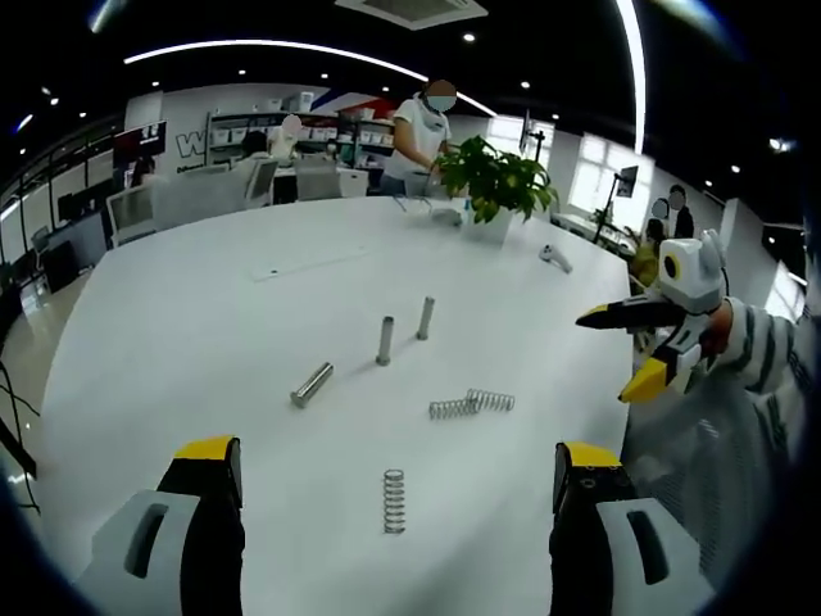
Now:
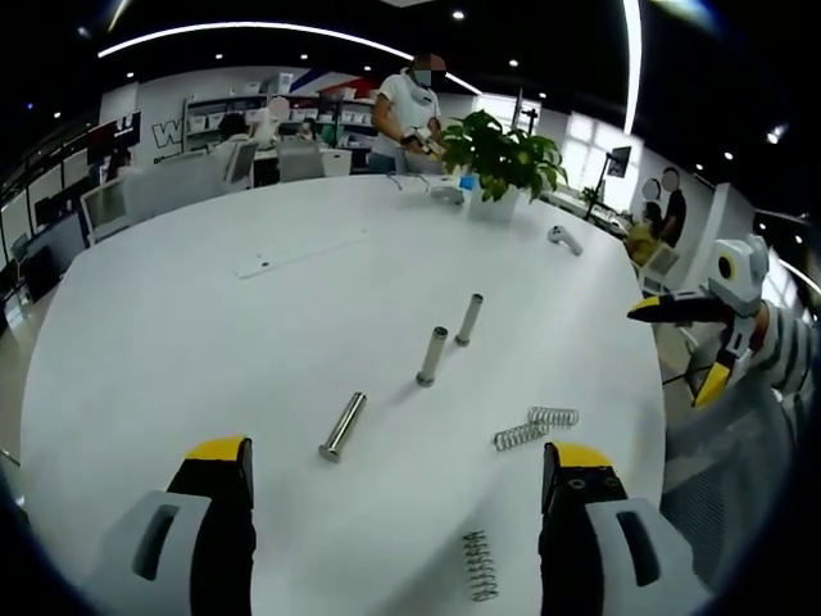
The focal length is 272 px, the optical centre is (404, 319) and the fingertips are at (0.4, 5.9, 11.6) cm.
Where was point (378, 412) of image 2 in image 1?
[342, 379]
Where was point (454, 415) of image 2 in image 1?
[402, 388]
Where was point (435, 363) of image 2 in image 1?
[388, 346]
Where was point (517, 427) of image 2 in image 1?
[452, 401]
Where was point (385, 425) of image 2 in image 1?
[346, 390]
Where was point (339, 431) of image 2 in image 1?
[307, 386]
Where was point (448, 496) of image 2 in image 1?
[382, 444]
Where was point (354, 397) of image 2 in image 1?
[323, 365]
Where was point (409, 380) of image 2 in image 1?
[370, 360]
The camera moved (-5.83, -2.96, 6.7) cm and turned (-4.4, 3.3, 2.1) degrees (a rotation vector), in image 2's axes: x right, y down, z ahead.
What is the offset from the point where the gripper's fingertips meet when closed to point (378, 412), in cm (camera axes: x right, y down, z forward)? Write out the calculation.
Same point in image 1: (342, 379)
Lens distortion: small
Corrected for the turn = (342, 379) rotated by (4.4, -3.3, -2.1) degrees = (328, 361)
Disparity in y = 361 - 412 = -51 px
Pixels from centre = 361 - 319 = 42 px
Depth = (focal length * move down - pixels from centre * move ahead) / disparity = (272 * (-2.96) - 42 * 6.7) / (-51) = (-805.12 - 281.4) / (-51) = -1086.52 / (-51) = 21.3 cm
Right of the camera ≈ -2.2 cm
Down from the camera ≈ 7.6 cm
Offset = (right, down, depth) - fingertips = (-2.2, 7.6, 21.3) - (0.4, 5.9, 11.6) = (-2.6, 1.7, 9.7) cm
If I closed now, would that point be between the fingertips? no
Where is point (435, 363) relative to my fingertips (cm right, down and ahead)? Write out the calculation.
Same point in image 1: (388, 346)
Lens distortion: small
Corrected for the turn = (388, 346) rotated by (4.4, -3.3, -2.1) degrees = (373, 326)
Disparity in x = 373 - 435 = -62 px
Pixels from centre = 373 - 404 = -31 px
Depth = (focal length * move right - pixels from centre * move ahead) / disparity = (272 * (-5.83) - (-31) * 6.7) / (-62) = (-1585.76 - (-207.7)) / (-62) = -1378.06 / (-62) = 22.2 cm
Right of the camera = (x - centre x) * depth / focal length = (435 - 404) * 22.2 / 272 = 2.5 cm
Down from the camera = (y - centre y) * depth / focal length = (363 - 319) * 22.2 / 272 = 3.6 cm
Offset = (right, down, depth) - fingertips = (2.5, 3.6, 22.2) - (0.4, 5.9, 11.6) = (2.1, -2.3, 10.6) cm
If I closed now, would that point be between the fingertips? no
